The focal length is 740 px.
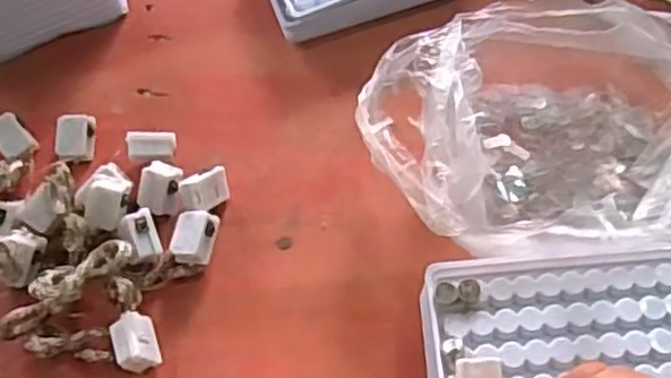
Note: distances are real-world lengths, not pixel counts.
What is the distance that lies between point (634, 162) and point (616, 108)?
4.4 cm

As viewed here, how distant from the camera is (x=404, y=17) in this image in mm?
492

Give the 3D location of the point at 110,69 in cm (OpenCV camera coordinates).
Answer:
(-14.5, -7.9, 49.1)

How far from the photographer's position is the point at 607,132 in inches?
16.81

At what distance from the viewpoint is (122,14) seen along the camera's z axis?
0.509 meters

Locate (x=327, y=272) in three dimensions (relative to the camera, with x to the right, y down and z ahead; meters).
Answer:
(-0.003, 0.044, 0.404)

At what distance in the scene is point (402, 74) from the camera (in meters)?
0.400

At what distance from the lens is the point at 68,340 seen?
1.293 feet

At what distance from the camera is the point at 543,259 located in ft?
1.190

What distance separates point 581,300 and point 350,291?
0.119 metres

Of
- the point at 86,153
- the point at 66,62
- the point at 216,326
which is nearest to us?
the point at 216,326

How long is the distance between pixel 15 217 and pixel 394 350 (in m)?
0.216

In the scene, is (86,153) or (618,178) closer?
(618,178)

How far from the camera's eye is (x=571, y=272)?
1.176 feet

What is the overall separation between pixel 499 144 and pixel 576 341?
13.3 centimetres

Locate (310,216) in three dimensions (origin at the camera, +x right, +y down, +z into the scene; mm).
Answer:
(-13, 15, 422)

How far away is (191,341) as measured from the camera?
39.5 cm

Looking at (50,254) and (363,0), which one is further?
(363,0)

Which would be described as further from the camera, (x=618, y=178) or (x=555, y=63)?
(x=555, y=63)

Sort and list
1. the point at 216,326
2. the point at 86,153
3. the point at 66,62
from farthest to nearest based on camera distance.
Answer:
the point at 66,62 > the point at 86,153 > the point at 216,326

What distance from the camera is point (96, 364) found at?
0.392 meters

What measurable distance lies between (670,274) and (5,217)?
346mm

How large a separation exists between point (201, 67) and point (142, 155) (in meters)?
0.081
